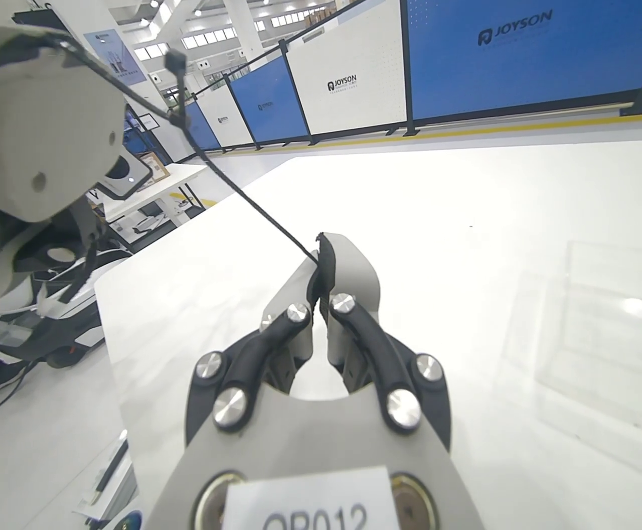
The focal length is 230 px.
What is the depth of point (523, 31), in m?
1.425
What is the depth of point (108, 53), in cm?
365.0
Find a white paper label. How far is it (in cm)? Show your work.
Pixel: (355, 499)
Opposite edges: (226, 498), (392, 498)
Size in the image = 392 - 226 = 166 px
Real size ≈ 3.3 cm
Distance from the camera = focal length * real size / size in the image = 230 * 3.3 / 166 = 4.6 cm
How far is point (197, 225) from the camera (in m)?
0.498
